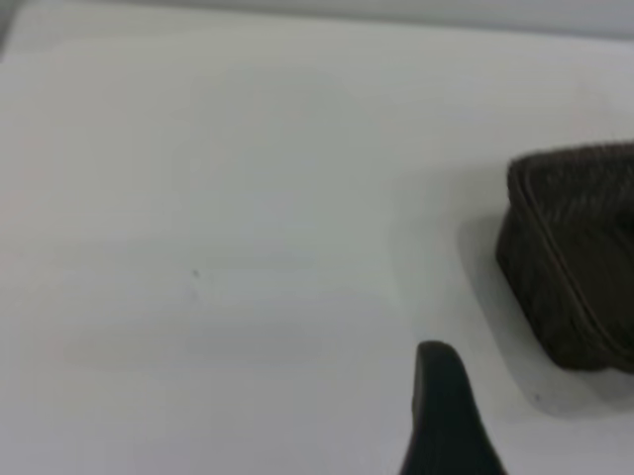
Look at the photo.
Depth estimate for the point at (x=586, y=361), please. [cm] roughly 47.0 cm
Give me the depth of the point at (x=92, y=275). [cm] roughly 50.1 cm
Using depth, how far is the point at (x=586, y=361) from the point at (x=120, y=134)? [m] roughly 0.461 m
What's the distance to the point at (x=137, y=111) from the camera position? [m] roughly 0.610 m
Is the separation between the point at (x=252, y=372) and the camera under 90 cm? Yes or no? yes
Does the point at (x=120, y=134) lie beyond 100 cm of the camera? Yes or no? no
